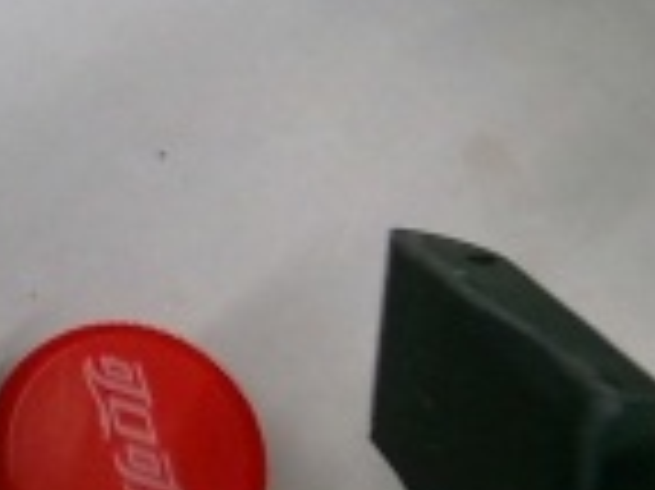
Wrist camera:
How far apart are the spot at pixel (231, 478) and the red bottle cap at (121, 469) in real space, point to point? (Unit: cm) 1.0 cm
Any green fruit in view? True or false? false
depth of the spot at pixel (469, 345)
(Unit: cm) 8.4 cm
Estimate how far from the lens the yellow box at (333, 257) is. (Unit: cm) This photo doesn't show any yellow box.
